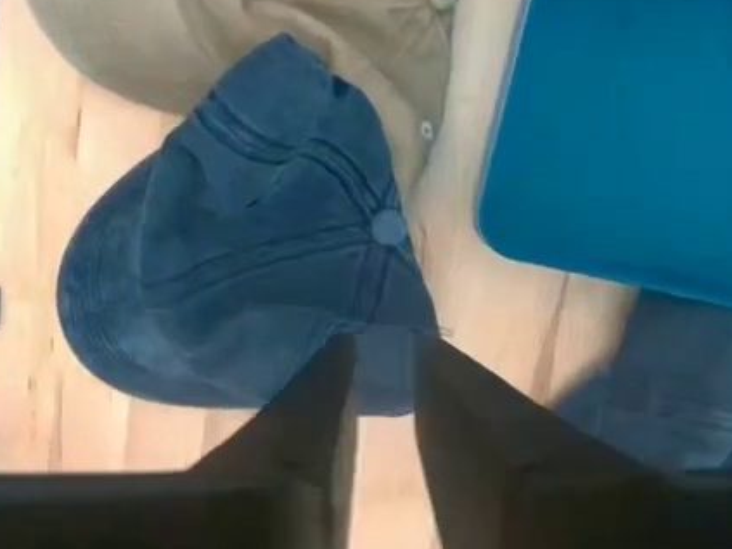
The remaining forward travel before the fingers are even with the blue tray at (691, 165) is 15 cm.
The TCP, moving up or down in the tool frame to center on the tan hat at (153, 12), needs to go 7 cm up.
The lateral and vertical move bringing the gripper in line with the blue tray at (691, 165) is 15 cm right and 1 cm up.
The lateral correction needed for the tan hat at (153, 12) is to the left.
In the pointing direction, the distance still to close between the jaws and the tan hat at (153, 12) is 18 cm.
